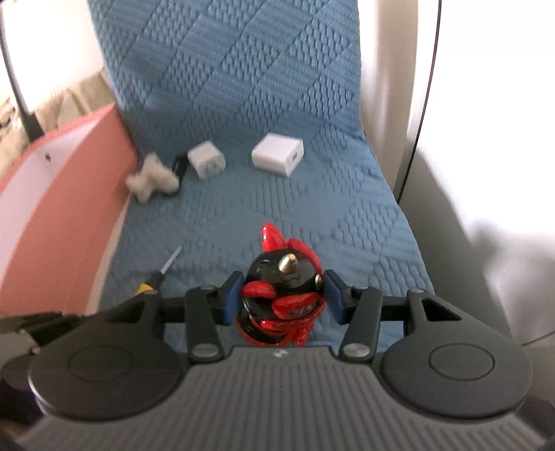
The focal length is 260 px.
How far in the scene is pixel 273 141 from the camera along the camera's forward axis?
349mm

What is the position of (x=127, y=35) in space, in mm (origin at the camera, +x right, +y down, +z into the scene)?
(-209, -243, 239)

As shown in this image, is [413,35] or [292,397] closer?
[292,397]

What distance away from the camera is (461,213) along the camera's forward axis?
1.023 ft

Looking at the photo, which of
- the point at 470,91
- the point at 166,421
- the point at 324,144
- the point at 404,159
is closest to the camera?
the point at 166,421

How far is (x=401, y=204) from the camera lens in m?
0.538

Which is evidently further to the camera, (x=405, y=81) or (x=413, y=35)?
(x=405, y=81)

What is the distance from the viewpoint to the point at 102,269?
0.276 m

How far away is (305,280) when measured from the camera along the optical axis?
0.120 metres

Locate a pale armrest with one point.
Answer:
(55,214)

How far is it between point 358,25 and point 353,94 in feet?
0.344

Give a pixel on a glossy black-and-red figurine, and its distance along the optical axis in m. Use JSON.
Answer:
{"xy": [281, 278], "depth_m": 0.118}

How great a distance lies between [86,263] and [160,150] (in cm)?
21.3

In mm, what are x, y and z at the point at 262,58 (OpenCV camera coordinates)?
(-26, -209, 300)

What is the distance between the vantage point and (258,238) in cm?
28.3

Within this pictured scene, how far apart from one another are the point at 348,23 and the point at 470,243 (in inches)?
13.45

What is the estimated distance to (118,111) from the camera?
12.80 inches

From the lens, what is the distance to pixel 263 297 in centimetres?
11.7

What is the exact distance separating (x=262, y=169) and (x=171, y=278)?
0.188 metres
